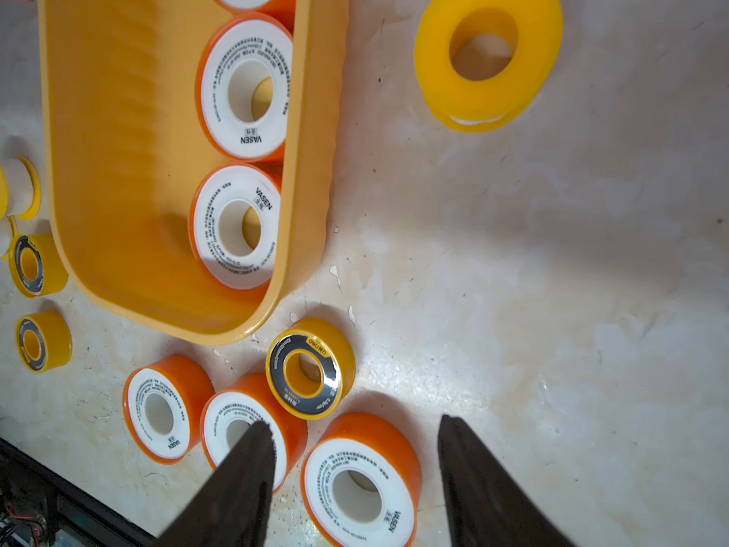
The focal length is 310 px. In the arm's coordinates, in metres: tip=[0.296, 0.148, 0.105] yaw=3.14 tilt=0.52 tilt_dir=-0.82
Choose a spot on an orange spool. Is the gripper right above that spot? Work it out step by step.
Orange spool: at (361, 483)
Spot straight below the gripper: (418, 339)
Gap right in the picture: about -0.031 m
Gap up in the picture: about -0.085 m
Picture right, in the arm's axes = (cos(yaw), sin(yaw)) = (cos(3.14), sin(3.14)) = (-1.000, 0.002)
Picture up, in the arm's axes = (-sin(yaw), cos(yaw)) = (-0.002, -1.000)
Move = gap right * picture right + gap up * picture up = -0.031 * (-1.000, 0.002) + (-0.085) * (-0.002, -1.000) = (0.031, 0.085) m
Goal = tip + move = (0.296, 0.148) + (0.031, 0.085) = (0.327, 0.233) m
Length of the move = sqrt(0.031^2 + 0.085^2) = 0.090 m
Lined up (within 0.02 m)? 0.090 >= 0.02, so no
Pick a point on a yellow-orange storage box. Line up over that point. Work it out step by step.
Yellow-orange storage box: at (115, 159)
Spot straight below the gripper: (418, 339)
Gap right in the picture: about -0.196 m
Gap up in the picture: about 0.102 m
Picture right, in the arm's axes = (cos(yaw), sin(yaw)) = (cos(3.14), sin(3.14)) = (-1.000, 0.002)
Picture up, in the arm's axes = (-sin(yaw), cos(yaw)) = (-0.002, -1.000)
Move = gap right * picture right + gap up * picture up = -0.196 * (-1.000, 0.002) + 0.102 * (-0.002, -1.000) = (0.196, -0.102) m
Goal = tip + move = (0.296, 0.148) + (0.196, -0.102) = (0.492, 0.046) m
Length of the move = sqrt(0.196^2 + (-0.102)^2) = 0.221 m
Lined up before moving (within 0.02 m)? 0.221 >= 0.02, so no
